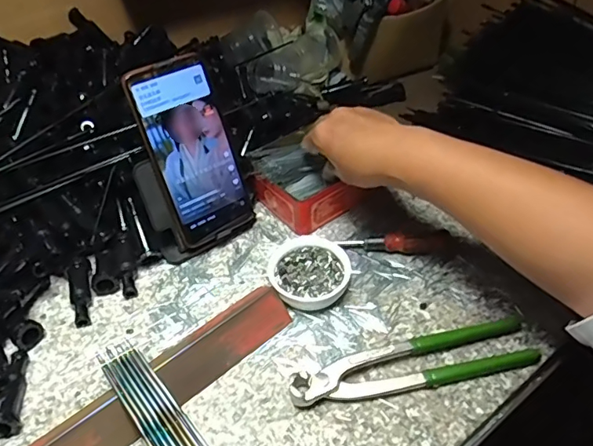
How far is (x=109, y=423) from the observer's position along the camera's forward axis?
1.202 feet

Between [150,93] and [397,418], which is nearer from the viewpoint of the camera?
[397,418]

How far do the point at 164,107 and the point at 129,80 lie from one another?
0.036 metres

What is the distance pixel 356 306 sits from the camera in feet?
1.501

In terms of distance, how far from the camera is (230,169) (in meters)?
0.495

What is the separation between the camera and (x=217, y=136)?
0.480 meters

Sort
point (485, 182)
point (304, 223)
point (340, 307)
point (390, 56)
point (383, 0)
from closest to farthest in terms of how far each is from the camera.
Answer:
point (485, 182) → point (340, 307) → point (304, 223) → point (383, 0) → point (390, 56)

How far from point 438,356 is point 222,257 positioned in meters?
0.222

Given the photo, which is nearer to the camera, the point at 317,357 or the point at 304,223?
the point at 317,357

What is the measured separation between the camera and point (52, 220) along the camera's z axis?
0.479 meters

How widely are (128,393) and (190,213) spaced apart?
0.174 meters

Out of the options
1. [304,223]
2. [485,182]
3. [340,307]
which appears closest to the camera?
[485,182]

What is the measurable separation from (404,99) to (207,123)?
40.2cm

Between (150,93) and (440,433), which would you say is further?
(150,93)

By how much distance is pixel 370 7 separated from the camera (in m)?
0.677

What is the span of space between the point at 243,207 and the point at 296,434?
0.736 feet

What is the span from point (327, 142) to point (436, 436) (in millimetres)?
256

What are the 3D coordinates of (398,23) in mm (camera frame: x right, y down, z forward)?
(158, -308, 783)

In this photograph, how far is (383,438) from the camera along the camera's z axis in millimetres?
372

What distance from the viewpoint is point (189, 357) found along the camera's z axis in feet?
1.327

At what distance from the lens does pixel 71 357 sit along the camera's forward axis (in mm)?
429

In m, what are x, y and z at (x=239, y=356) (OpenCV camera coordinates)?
(-0.047, 0.111, 0.421)

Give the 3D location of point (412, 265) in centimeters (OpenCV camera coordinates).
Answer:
(11.2, 4.1, 49.1)
